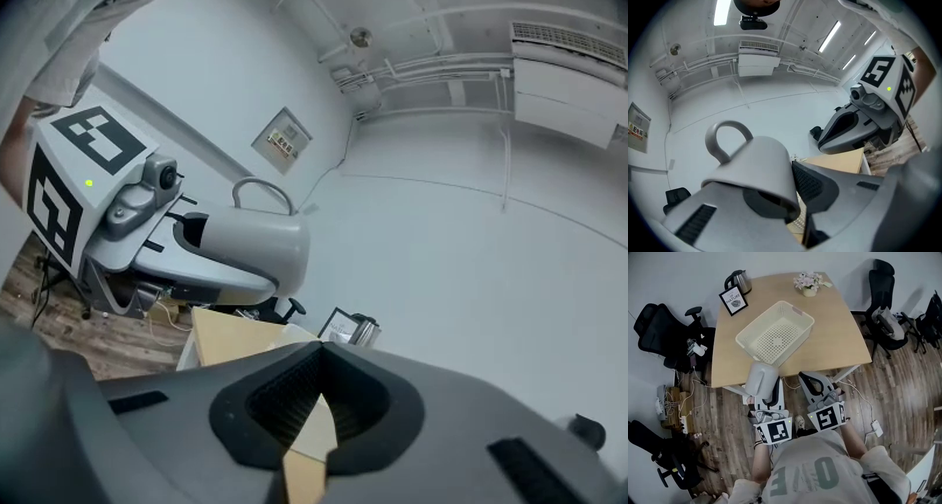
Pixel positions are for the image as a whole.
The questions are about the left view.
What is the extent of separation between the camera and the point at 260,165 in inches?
57.84

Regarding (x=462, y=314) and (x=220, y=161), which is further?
(x=220, y=161)

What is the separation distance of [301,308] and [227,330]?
0.736 m

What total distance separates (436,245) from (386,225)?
40.0cm

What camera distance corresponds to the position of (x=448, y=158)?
110.9cm

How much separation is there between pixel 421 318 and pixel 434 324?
0.079 m

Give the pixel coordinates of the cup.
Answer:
(256, 240)

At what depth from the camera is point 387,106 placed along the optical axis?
154.3 centimetres

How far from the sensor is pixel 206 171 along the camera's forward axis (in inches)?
48.66

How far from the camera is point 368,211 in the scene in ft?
4.671

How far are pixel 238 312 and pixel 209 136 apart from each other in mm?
1328

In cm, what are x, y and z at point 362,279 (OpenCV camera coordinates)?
(34.3, 19.8, 121.1)

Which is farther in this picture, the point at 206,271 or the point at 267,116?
the point at 267,116

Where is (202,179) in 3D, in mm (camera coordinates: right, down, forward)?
(-892, -584, 1235)

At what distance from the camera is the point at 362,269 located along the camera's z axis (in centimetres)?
124.6

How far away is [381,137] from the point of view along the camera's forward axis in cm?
164.5

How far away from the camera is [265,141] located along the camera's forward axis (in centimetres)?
140.8

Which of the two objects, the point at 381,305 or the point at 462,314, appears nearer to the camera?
the point at 462,314
